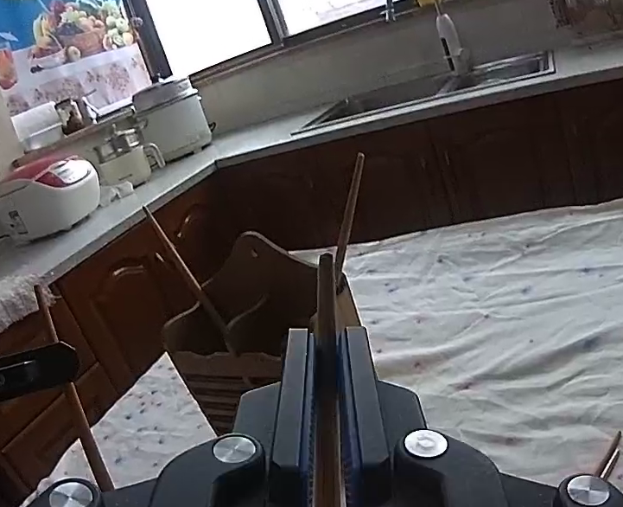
Prompt: What depth does the camera see the spot at (164,93) at?
Response: 1.84 m

Prompt: What depth does the camera see the spot at (511,210) at?
Response: 1.35 m

Prompt: What depth does the camera see the spot at (288,212) at?
Response: 1.63 m

Prompt: What depth does the camera see the spot at (38,70) at?
Response: 1.79 m

Prompt: What depth does the camera see the spot at (314,123) at?
Response: 1.62 m

Prompt: What depth does the camera see the spot at (200,422) at?
Response: 0.51 m

